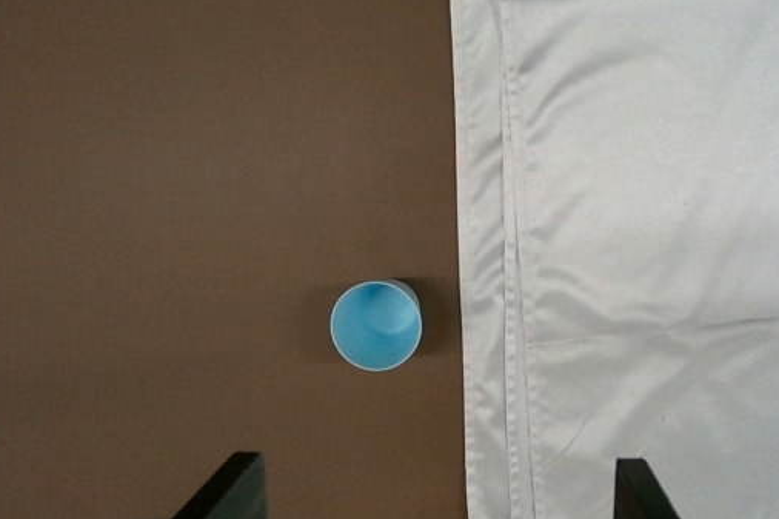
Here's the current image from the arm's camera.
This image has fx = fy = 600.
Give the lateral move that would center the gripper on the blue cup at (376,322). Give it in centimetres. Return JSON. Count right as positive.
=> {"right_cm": -9.0}
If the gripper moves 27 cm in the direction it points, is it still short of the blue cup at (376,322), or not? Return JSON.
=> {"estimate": true}
